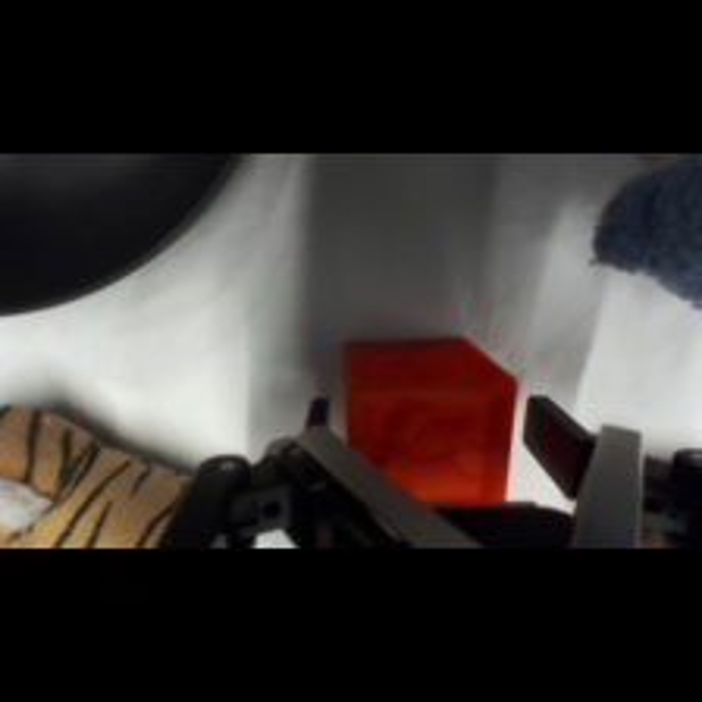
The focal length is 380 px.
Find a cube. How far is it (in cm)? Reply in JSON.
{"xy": [430, 418], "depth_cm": 12.6}
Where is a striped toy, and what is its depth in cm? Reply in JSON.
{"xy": [79, 471], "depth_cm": 14.7}
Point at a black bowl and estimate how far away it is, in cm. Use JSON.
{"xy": [86, 220], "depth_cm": 13.6}
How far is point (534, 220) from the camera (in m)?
0.157
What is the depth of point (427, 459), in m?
0.132
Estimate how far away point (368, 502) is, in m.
0.080
